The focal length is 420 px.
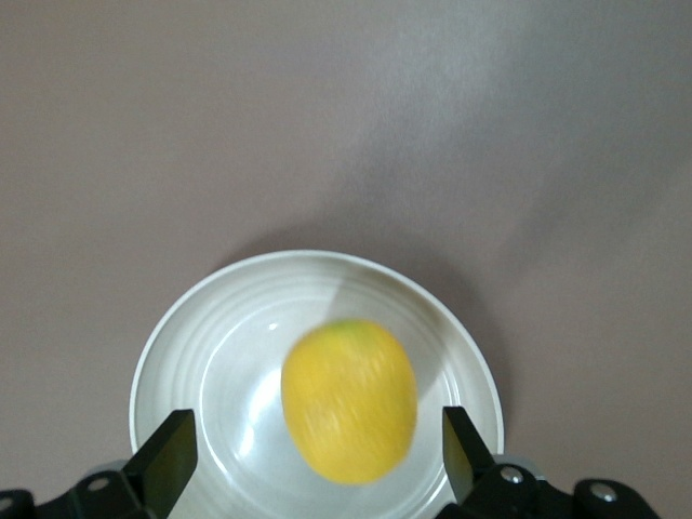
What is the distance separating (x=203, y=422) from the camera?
248 mm

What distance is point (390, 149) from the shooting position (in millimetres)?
228

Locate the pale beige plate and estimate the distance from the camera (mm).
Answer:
[210, 357], 244 mm

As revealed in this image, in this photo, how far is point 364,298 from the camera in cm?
22.7

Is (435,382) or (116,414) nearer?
(435,382)

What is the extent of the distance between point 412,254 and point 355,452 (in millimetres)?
106

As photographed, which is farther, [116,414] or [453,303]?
[116,414]

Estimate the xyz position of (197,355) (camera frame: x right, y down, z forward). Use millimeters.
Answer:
(-88, 54, 242)

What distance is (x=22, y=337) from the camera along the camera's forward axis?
0.27 metres

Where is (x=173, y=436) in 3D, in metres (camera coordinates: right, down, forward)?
(-0.054, 0.054, 0.129)

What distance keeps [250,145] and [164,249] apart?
80mm

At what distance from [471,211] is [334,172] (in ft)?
0.26

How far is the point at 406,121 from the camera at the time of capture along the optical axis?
0.23 metres

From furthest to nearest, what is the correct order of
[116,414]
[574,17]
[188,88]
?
1. [116,414]
2. [188,88]
3. [574,17]

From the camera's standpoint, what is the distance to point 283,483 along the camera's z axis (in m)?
0.25

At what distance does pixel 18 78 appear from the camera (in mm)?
244

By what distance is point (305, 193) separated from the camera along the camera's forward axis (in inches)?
9.26

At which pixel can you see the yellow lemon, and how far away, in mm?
(350, 400), 184 mm

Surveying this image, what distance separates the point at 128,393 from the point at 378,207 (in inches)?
7.69
